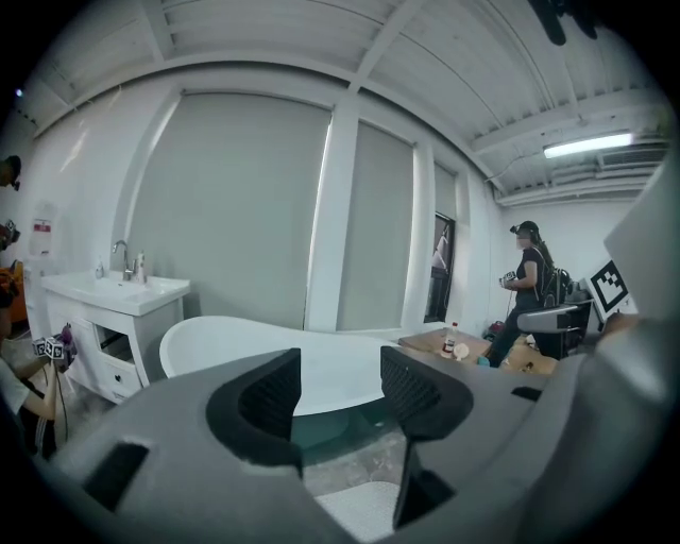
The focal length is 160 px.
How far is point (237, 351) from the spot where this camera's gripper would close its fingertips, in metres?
0.970

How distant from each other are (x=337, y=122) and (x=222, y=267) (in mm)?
1509

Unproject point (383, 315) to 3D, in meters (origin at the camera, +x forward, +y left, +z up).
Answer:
(1.521, -0.419, -0.431)

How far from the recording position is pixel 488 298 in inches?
80.50

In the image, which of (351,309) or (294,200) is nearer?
(294,200)

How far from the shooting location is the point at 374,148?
4.474ft

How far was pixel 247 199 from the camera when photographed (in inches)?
39.90

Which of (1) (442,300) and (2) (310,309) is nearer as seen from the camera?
(2) (310,309)

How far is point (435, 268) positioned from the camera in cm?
186.6

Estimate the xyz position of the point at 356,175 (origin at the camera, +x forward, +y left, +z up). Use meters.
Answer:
(1.320, -0.145, 0.864)

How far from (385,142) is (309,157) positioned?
2.898ft

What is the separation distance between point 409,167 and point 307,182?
1186mm

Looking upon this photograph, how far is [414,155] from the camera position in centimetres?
152.5

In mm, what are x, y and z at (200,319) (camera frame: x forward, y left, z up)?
(684, 755, -259)

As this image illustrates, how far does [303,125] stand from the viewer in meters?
1.092

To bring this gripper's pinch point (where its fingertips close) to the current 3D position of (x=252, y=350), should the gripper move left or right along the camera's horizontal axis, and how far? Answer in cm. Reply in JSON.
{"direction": "left", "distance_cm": 53.0}

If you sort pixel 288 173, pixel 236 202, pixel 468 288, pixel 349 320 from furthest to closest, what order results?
pixel 468 288 > pixel 349 320 > pixel 288 173 > pixel 236 202

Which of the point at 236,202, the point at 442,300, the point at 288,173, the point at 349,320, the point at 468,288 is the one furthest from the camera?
the point at 442,300

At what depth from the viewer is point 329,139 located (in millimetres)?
1106

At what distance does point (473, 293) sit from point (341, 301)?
6.212 feet

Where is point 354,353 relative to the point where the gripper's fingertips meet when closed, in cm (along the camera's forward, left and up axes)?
(90.3, -8.6, -50.1)

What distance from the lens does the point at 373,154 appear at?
136.4 centimetres

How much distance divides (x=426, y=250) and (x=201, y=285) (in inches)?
75.18

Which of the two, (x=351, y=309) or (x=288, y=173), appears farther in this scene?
(x=351, y=309)

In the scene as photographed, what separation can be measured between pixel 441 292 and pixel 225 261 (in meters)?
2.497

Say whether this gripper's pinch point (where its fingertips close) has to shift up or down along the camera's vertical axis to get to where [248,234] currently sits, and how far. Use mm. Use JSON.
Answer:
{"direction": "up", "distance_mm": 319}

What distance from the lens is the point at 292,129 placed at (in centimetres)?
106.7
